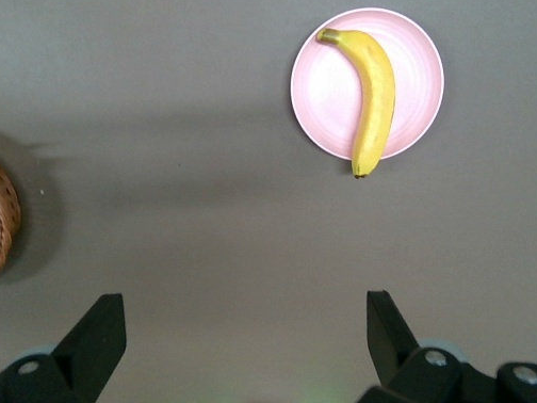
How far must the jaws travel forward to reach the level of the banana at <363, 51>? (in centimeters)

Ignoring sideways offset, the banana at <363, 51> is ahead of the fingertips along the gripper's axis by 36.2 centimeters.

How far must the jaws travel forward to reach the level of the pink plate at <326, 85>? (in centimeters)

Ignoring sideways offset, the pink plate at <326, 85> is ahead of the fingertips along the gripper's axis by 40.4 centimeters.

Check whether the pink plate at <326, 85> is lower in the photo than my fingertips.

No.

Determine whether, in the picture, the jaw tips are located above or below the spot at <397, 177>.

The jaw tips appear below the spot at <397, 177> in the picture.

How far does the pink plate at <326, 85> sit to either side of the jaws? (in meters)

The horizontal offset in the image from the tool tip to the pink plate at <326, 85> is 0.086 meters right.

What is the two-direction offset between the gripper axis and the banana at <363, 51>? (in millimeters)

To line the gripper up with the banana at <363, 51> in its own frame, it should move 126 millimeters right and 139 millimeters up.

